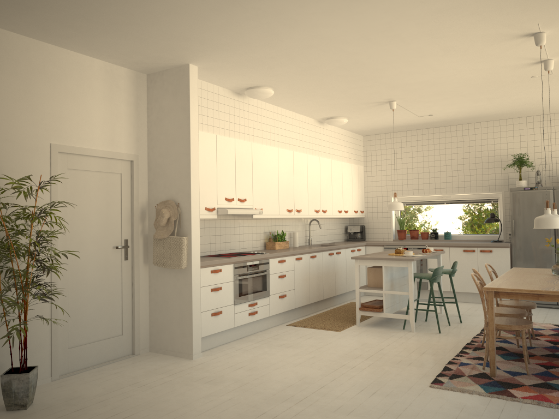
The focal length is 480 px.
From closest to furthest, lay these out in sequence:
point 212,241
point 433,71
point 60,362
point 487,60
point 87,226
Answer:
1. point 60,362
2. point 87,226
3. point 487,60
4. point 433,71
5. point 212,241

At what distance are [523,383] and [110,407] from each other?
3165 mm

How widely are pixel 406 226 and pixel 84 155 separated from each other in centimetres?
602

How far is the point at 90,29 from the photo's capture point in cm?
389

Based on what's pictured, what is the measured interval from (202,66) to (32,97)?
161 cm

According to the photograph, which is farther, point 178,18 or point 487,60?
point 487,60

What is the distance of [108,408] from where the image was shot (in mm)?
3479

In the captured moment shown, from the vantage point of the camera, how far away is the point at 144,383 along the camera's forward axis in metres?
4.02

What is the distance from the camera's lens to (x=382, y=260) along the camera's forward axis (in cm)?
588

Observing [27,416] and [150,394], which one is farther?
[150,394]

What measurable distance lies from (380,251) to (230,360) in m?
4.32

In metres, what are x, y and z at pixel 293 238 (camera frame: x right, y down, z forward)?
(0.22, 0.49, 7.34)

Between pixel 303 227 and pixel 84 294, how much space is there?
3988 millimetres

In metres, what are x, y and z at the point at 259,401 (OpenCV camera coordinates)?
(-0.15, 1.44, 3.56)

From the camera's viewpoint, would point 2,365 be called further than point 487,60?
No

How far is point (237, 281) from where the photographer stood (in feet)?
17.6

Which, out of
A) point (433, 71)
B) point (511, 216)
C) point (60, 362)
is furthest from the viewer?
point (511, 216)

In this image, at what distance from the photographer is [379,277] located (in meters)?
6.03

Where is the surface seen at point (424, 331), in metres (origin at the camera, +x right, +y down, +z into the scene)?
(1.70, 1.48, 5.67)

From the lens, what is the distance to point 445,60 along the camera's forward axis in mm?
4837

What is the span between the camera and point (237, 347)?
5.11 meters

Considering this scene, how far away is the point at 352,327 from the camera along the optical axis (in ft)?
19.7

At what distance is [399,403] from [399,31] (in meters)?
2.95
